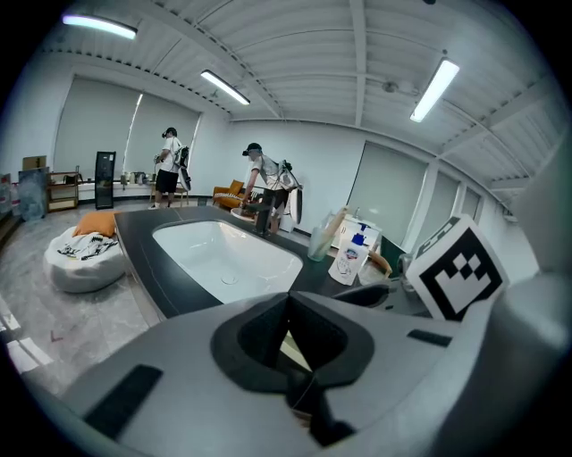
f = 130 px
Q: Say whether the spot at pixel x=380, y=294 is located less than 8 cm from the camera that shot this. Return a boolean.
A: false
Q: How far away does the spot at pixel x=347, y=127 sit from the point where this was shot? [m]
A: 2.456 m
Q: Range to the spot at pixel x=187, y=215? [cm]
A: 48.7 cm
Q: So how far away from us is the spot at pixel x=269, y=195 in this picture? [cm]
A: 48.8 cm
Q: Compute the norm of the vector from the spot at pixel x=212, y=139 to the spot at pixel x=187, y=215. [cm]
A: 419.6 cm
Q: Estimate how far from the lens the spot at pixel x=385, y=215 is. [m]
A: 2.567 m
